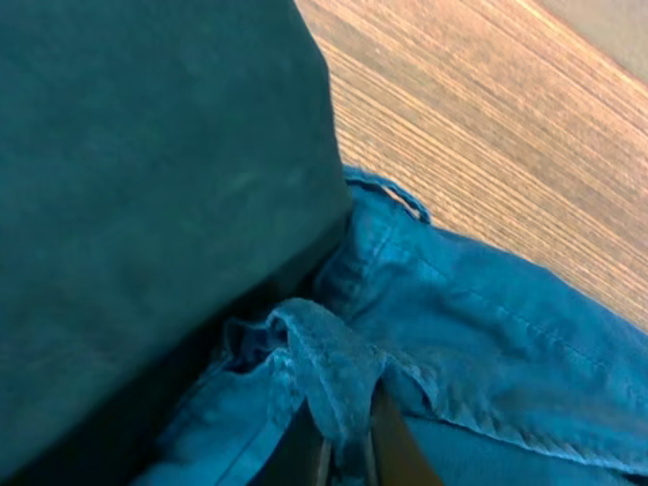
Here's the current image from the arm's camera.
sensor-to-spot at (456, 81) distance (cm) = 20.1
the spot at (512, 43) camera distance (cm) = 21.5
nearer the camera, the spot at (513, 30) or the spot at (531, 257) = spot at (531, 257)
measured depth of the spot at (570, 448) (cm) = 15.7
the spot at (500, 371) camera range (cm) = 16.4
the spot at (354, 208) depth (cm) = 16.7
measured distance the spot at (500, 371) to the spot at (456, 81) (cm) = 13.1
